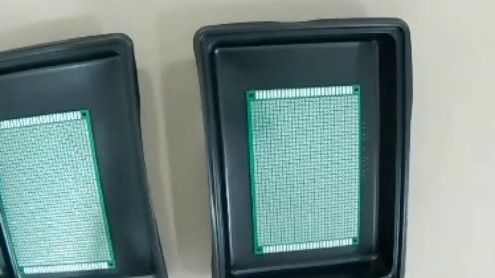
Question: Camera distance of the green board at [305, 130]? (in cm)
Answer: ~32.6 cm

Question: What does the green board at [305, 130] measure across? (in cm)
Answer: ~8.0 cm

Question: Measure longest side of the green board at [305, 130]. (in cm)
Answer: ~11.8 cm

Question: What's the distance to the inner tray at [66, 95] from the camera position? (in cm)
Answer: ~31.1 cm

